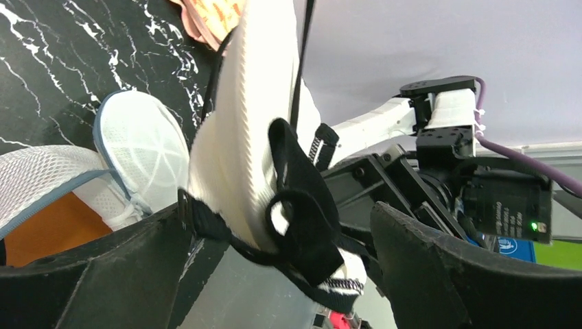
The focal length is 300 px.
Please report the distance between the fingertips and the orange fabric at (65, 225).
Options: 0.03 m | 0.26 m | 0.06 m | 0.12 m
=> 0.26 m
